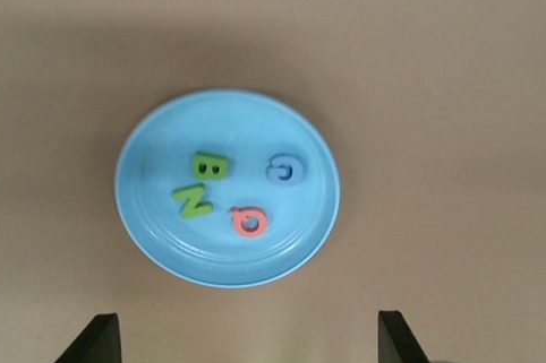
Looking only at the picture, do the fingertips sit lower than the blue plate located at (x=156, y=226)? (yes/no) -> yes
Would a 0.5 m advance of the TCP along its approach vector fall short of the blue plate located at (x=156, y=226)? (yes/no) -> no
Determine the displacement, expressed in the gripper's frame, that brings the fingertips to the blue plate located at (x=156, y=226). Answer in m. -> left 0.102 m, down 0.033 m, forward 0.252 m
